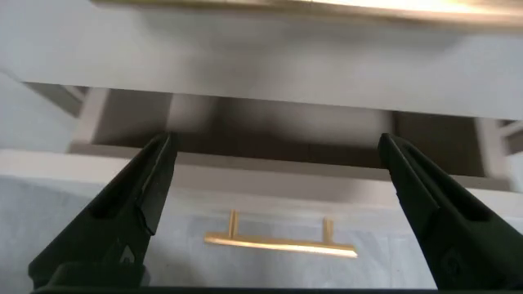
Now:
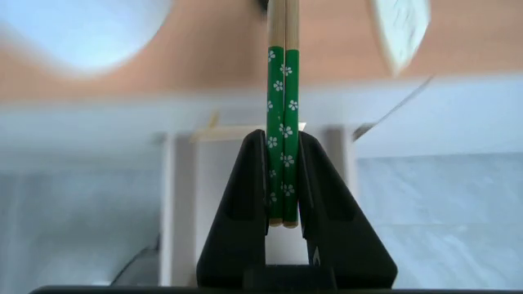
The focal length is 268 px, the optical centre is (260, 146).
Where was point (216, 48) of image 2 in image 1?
out of view
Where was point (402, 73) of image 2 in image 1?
out of view
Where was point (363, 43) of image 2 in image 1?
out of view
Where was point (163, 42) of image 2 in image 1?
out of view
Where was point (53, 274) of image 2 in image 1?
out of view
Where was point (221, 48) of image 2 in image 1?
out of view
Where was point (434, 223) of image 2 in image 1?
out of view
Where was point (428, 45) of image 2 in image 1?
out of view
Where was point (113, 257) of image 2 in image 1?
out of view
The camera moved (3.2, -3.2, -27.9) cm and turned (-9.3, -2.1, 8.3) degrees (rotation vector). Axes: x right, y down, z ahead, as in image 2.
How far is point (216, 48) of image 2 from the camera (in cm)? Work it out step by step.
Match in image 1: out of view, so can't triangulate
Depth ≈ 24.8 cm
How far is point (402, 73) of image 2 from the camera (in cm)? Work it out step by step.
Match in image 1: out of view, so can't triangulate
Depth ≈ 23.2 cm
